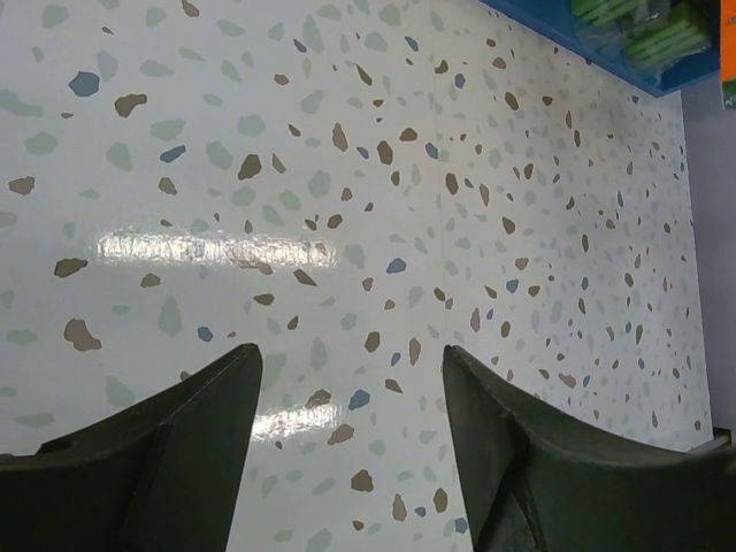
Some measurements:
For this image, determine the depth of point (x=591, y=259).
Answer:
approximately 49.9 cm
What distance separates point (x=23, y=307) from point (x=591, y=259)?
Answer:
approximately 50.2 cm
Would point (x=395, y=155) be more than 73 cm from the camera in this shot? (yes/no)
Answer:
no
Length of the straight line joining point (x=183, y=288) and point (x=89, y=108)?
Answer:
approximately 10.8 cm
